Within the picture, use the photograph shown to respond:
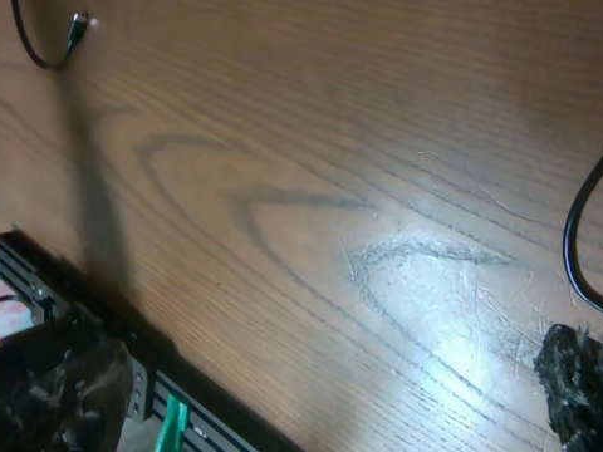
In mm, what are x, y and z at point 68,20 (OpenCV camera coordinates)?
(-205, -182, 368)

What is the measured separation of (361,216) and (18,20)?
410mm

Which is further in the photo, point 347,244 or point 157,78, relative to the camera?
point 157,78

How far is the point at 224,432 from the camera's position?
327 mm

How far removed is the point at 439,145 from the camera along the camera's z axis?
0.21 meters

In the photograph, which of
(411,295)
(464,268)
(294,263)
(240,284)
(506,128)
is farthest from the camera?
(240,284)

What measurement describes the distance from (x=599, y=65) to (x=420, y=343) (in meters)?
0.16

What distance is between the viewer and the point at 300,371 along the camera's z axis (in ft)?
0.96

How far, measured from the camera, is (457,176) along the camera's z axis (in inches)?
8.02

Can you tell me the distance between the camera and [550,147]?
17.7 centimetres

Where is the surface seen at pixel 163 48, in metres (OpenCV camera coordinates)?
(-0.101, -0.132, 0.306)

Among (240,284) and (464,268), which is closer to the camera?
(464,268)

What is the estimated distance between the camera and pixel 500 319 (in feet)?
0.67

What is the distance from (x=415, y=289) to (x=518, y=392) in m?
0.07

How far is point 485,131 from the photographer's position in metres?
0.19

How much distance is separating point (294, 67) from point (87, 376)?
0.690ft

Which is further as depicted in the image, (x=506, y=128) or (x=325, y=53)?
(x=325, y=53)

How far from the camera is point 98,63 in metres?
0.35

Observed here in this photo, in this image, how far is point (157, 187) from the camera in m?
0.34

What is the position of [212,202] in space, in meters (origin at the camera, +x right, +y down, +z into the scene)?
(-0.066, -0.017, 0.310)

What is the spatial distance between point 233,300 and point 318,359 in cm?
8.2

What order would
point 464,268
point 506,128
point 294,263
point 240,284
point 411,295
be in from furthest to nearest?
point 240,284 > point 294,263 > point 411,295 > point 464,268 > point 506,128
